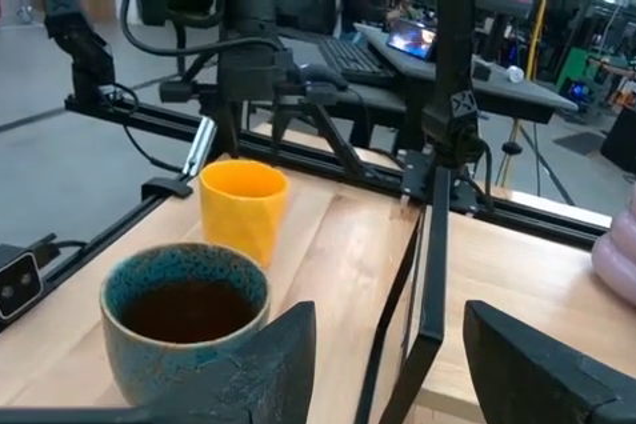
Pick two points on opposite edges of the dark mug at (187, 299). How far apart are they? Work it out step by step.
Actual size ≈ 10.2 cm
Edge pixels: (107, 349), (252, 261)
Size in the image = √((252 - 107)² + (349 - 261)²) = 170 px
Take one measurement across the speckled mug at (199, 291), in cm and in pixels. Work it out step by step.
Actual size ≈ 10.3 cm
Edge pixels: (107, 349), (251, 260)
Size in the image = √((251 - 107)² + (349 - 260)²) = 169 px
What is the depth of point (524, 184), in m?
3.264
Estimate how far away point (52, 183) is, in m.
2.033
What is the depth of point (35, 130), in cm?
243.6
